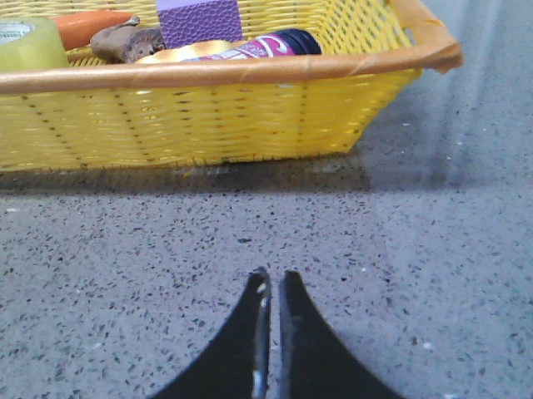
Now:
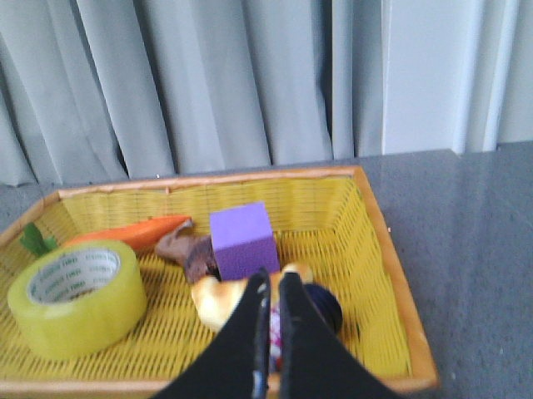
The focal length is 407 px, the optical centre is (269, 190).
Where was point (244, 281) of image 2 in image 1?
[195, 41]
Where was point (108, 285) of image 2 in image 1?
[15, 40]
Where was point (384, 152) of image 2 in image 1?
out of view
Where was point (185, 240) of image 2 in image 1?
[127, 29]
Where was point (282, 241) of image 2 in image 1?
hidden
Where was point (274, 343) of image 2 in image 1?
moved
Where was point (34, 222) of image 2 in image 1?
out of view
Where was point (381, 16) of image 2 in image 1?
out of view
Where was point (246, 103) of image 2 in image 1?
out of view
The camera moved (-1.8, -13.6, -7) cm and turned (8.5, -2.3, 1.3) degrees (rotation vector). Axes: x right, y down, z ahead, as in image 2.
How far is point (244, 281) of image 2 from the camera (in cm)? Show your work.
Same point in image 1: (195, 41)
Lens distortion: small
With the camera's turn undone = (195, 41) rotated by (-8.5, 2.3, -1.3) degrees = (212, 109)
Disparity in y = 109 - 281 = -172 px
Pixels from centre = 109 - 190 = -81 px
Depth = (focal length * move down - pixels from centre * move ahead) / disparity = (407 * (-13.6) - (-81) * (-7)) / (-172) = (-5535.2 - 567) / (-172) = -6102.2 / (-172) = 35.5 cm
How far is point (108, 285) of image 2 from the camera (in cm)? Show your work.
Same point in image 1: (15, 40)
Lens distortion: small
With the camera's turn undone = (15, 40) rotated by (-8.5, 2.3, -1.3) degrees = (44, 113)
Disparity in y = 113 - 285 = -172 px
Pixels from centre = 113 - 190 = -77 px
Depth = (focal length * move down - pixels from centre * move ahead) / disparity = (407 * (-13.6) - (-77) * (-7)) / (-172) = (-5535.2 - 539) / (-172) = -6074.2 / (-172) = 35.3 cm
